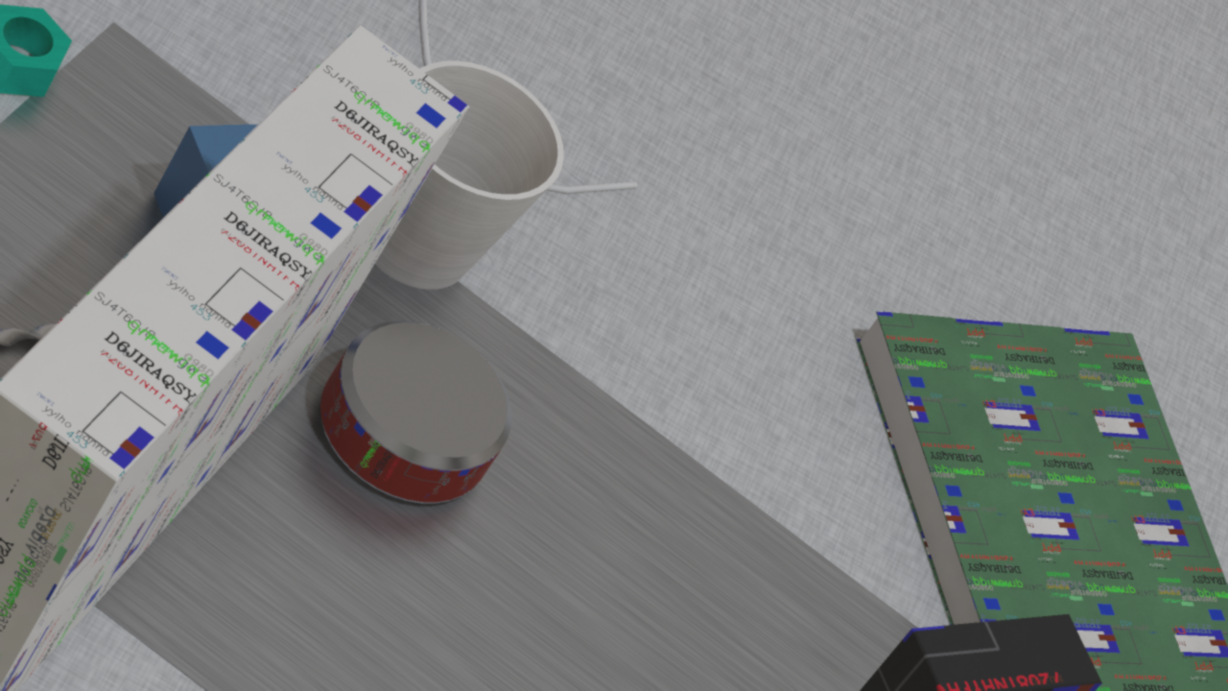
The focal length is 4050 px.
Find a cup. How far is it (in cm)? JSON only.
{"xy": [484, 173], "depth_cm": 196.7}
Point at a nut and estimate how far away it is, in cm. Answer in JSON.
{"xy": [35, 40], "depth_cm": 193.3}
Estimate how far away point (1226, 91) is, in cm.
232.2
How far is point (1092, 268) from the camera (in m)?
2.17
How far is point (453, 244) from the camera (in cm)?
191.9
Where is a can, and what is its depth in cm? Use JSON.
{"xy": [415, 412], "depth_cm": 185.3}
